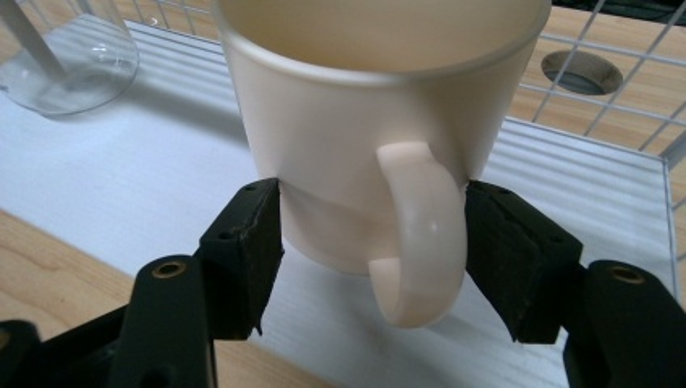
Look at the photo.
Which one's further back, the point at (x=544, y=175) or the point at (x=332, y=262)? the point at (x=544, y=175)
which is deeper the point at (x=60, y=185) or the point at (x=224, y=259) the point at (x=60, y=185)
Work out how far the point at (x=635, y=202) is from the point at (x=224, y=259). 6.9 inches
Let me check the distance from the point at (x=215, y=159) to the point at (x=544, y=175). 6.2 inches
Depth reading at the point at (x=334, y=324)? 5.0 inches
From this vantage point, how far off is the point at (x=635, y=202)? 6.1 inches
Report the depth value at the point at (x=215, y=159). 6.9 inches
